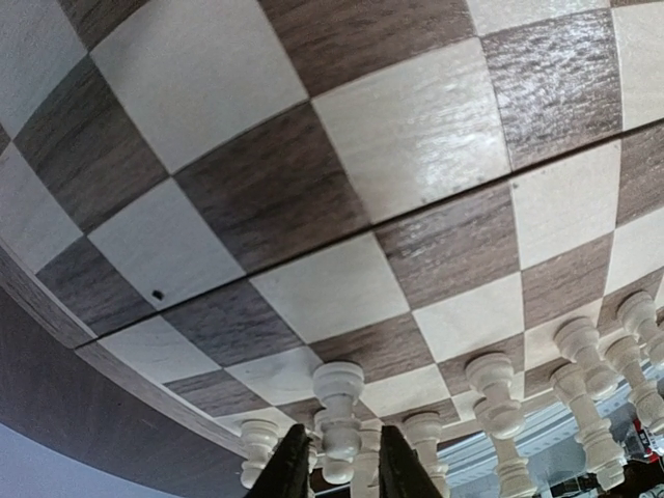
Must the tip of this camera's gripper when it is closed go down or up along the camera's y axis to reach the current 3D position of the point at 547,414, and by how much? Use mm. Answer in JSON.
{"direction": "down", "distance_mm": 63}

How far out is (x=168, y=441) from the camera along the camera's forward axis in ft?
0.699

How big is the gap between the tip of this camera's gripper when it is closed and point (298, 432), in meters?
0.016

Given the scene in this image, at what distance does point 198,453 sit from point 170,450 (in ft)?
0.080

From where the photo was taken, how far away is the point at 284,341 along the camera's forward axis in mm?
94

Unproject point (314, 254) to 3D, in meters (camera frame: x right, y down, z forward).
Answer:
(-0.006, -0.001, 0.075)

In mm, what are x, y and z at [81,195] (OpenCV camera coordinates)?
(-57, -14, 61)

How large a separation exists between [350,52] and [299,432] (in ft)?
0.291

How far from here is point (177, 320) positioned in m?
0.087

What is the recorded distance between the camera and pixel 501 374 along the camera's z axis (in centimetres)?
10.0

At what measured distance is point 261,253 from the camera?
0.243 ft

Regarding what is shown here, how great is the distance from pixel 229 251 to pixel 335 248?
0.91 inches

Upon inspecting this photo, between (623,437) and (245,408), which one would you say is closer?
(245,408)

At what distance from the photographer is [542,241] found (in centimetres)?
7.5

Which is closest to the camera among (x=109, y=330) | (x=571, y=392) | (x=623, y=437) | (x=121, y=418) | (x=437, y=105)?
(x=437, y=105)

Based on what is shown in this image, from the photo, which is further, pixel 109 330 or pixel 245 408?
pixel 245 408

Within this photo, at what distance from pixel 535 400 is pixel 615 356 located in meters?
0.045

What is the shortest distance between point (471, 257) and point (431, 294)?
0.014m

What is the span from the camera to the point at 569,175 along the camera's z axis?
0.210 ft

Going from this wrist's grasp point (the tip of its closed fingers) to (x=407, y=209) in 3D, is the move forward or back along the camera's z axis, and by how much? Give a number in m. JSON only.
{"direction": "back", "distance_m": 0.025}

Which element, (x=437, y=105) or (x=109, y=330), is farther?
(x=109, y=330)

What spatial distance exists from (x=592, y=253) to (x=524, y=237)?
1.06 inches

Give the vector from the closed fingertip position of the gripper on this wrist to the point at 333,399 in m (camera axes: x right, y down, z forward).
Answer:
(-0.003, -0.013, 0.002)

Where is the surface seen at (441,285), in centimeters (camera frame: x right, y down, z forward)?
(2.5, 0.6, 8.3)

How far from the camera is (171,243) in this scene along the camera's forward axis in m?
0.071

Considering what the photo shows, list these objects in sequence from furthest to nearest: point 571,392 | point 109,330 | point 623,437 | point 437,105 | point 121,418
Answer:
point 623,437
point 121,418
point 571,392
point 109,330
point 437,105

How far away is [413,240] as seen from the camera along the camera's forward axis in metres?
0.074
